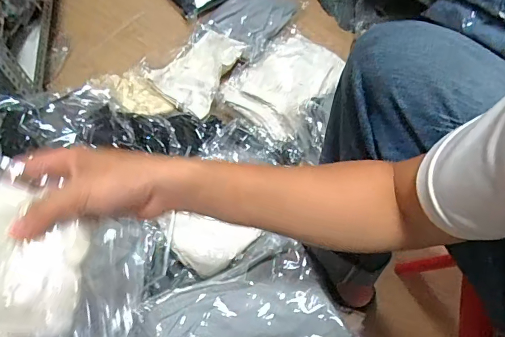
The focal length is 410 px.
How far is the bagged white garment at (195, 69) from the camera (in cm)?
96.7
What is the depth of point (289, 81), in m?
0.885
